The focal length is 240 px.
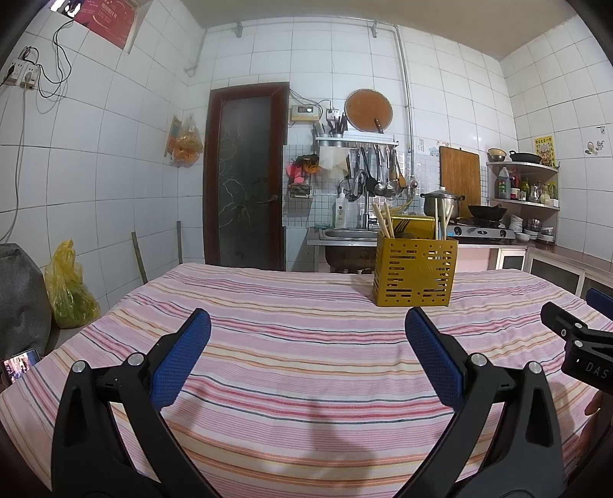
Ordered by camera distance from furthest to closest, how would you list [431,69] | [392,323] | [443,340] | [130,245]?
[431,69]
[130,245]
[392,323]
[443,340]

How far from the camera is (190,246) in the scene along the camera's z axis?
178.0 cm

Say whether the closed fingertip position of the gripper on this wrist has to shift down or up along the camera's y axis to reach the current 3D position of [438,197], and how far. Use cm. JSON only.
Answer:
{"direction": "up", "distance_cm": 31.5}

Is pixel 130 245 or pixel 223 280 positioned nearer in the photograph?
pixel 223 280

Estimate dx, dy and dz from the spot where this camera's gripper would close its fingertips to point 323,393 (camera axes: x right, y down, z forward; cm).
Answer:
(1.7, 11.5, 7.3)

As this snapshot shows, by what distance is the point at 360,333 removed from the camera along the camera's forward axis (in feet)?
1.05

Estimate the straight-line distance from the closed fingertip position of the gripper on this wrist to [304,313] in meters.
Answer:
0.26

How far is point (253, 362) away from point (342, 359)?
0.11 m

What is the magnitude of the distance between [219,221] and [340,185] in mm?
961

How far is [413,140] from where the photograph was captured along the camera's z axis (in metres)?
1.57

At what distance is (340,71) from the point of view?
149.6 cm

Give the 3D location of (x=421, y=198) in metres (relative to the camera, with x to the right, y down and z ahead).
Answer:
(0.862, -0.342, 1.612)

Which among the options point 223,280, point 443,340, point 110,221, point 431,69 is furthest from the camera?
point 431,69

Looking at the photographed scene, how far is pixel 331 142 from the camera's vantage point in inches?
60.25

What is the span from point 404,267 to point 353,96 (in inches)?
63.53

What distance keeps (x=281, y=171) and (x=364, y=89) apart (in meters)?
0.92

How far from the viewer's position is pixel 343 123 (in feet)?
5.08

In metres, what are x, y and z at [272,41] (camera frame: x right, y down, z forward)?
(-0.291, -1.723, 1.449)

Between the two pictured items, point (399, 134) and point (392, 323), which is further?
point (399, 134)

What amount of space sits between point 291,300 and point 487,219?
60.87 inches

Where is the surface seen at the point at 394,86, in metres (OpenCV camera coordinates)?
(0.703, -1.263, 1.501)

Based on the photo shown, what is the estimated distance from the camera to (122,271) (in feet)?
3.52

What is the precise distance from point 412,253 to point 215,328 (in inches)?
13.68

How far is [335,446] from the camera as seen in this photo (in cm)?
13.8

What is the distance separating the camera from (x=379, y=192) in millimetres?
1521

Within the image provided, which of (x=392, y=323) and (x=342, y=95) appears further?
(x=342, y=95)

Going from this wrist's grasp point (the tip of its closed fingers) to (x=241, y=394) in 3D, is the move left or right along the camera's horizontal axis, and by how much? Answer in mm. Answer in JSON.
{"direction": "left", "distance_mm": 64}
